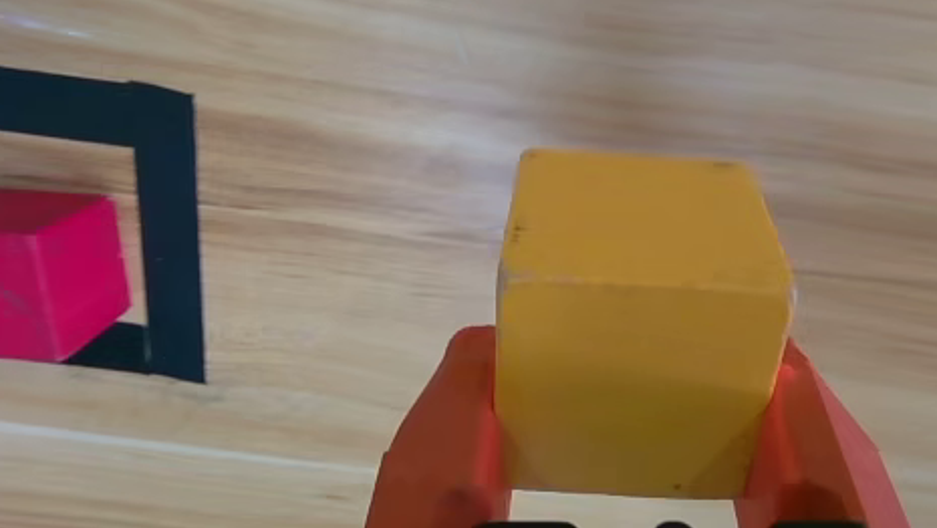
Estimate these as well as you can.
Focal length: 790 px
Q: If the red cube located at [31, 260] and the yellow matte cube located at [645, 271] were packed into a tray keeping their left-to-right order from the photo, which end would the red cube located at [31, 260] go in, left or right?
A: left
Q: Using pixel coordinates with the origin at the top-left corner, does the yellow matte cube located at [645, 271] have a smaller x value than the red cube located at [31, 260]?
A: no
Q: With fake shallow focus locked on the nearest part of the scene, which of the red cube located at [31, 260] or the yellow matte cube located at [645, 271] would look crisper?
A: the yellow matte cube
